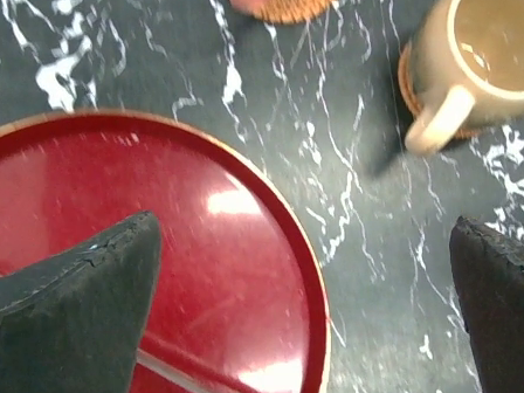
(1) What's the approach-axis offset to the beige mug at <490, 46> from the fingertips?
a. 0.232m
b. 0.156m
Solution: a. 0.232m
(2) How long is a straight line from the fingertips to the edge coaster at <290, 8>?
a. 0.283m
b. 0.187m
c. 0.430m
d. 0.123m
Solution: a. 0.283m
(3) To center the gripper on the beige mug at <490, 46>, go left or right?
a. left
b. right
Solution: b. right
